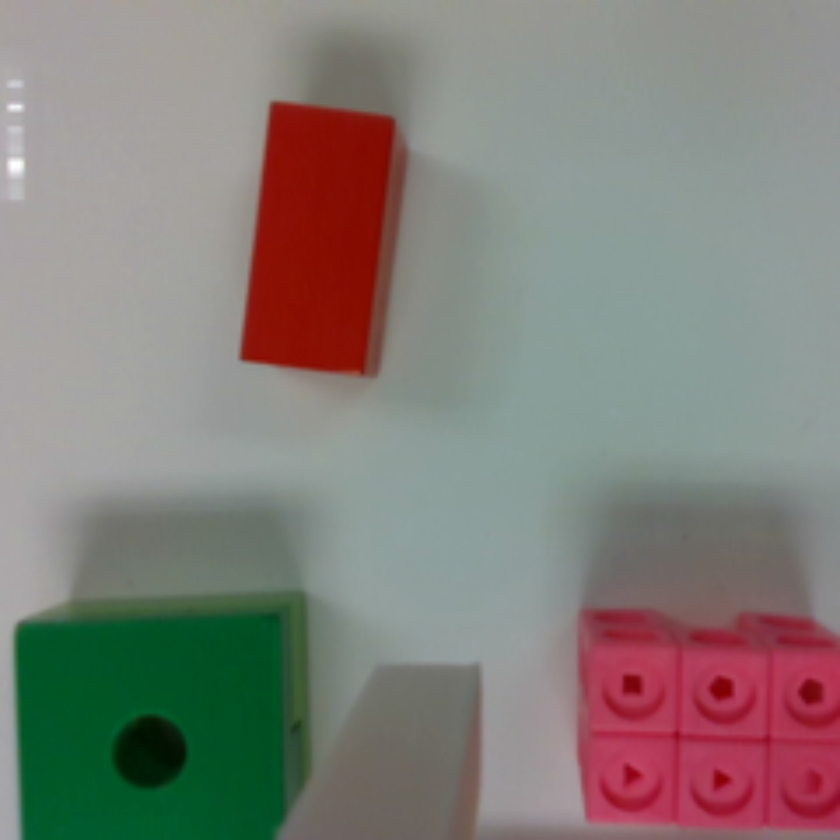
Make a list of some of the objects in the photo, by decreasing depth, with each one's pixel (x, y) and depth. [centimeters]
green cube with hole: [159, 719]; 25.2 cm
red rectangular block: [330, 197]; 24.6 cm
pink plastic block: [628, 778]; 23.9 cm
pink plastic block: [722, 785]; 23.8 cm
pink plastic block: [628, 666]; 23.6 cm
pink plastic block: [726, 673]; 23.6 cm

